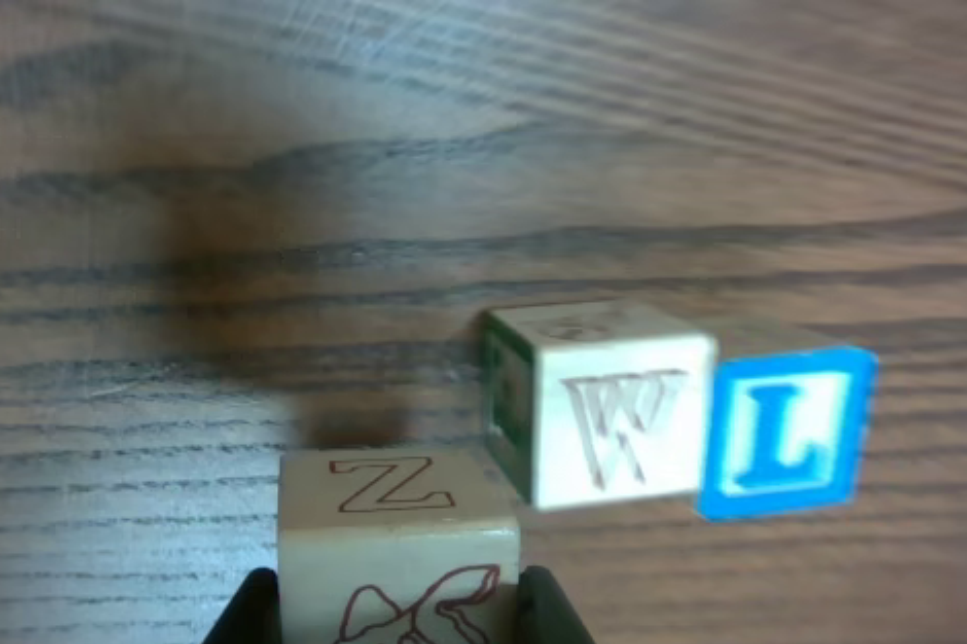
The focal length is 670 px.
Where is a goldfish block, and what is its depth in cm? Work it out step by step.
Location: (400, 542)
Endpoints: (281, 595), (516, 588)
Span in pixels = sqrt((516 - 281)^2 + (595 - 588)^2) = 235 px
Physical span ≈ 2.9 cm
Depth = focal length * physical span / span in pixels = 670 * 2.9 / 235 = 8.3 cm
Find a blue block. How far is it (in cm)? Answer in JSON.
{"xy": [789, 414], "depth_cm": 11.2}
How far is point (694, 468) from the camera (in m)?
0.111
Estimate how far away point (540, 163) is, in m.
0.124
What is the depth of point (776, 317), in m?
0.141
